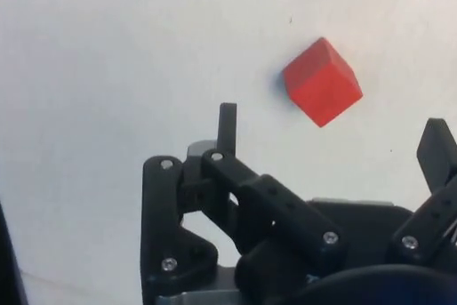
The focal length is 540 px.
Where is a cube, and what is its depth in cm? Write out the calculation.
Location: (322, 84)
Endpoints: (299, 56), (342, 110)
Size in pixels = √((342 − 299)² + (110 − 56)²) = 69 px
Physical size ≈ 6.6 cm
Depth = focal length × physical size / size in pixels = 540 × 6.6 / 69 = 51.7 cm
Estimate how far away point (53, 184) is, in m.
0.59
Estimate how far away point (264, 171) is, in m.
0.60
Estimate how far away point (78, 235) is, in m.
0.64
